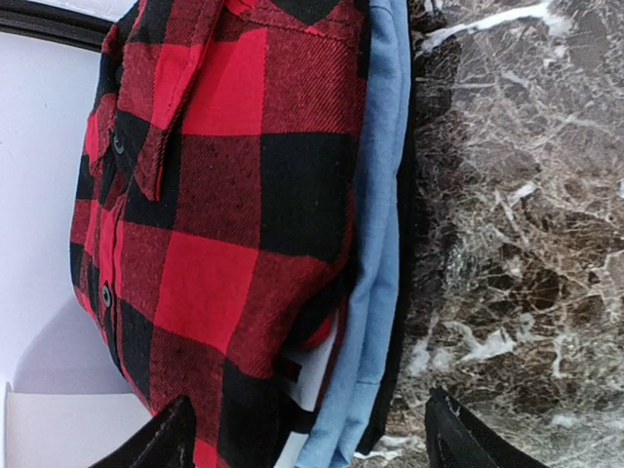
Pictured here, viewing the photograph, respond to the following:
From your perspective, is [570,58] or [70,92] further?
[70,92]

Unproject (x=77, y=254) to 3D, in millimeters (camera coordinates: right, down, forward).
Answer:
(-178, 16, 223)

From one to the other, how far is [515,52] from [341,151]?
0.084m

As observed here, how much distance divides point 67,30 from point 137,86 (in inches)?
10.89

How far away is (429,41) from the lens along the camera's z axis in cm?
12.1

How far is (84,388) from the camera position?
0.904ft

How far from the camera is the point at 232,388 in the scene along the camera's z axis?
0.315 ft

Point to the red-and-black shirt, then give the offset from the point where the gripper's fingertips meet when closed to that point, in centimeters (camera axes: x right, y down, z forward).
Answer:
(225, 215), offset (-2.8, -6.0, 1.5)

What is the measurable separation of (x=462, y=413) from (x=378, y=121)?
3.61 inches

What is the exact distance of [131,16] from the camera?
0.555 feet

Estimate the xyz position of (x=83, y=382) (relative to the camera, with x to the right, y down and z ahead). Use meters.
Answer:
(-0.232, 0.155, 0.276)

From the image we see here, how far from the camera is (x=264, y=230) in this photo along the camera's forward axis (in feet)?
0.327

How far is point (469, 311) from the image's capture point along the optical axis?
0.110 m

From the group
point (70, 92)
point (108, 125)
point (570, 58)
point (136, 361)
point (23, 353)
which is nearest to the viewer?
point (570, 58)

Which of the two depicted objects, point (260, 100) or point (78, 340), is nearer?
point (260, 100)

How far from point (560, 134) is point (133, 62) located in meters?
0.168

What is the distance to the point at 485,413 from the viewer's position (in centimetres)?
10.0

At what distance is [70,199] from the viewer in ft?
0.953
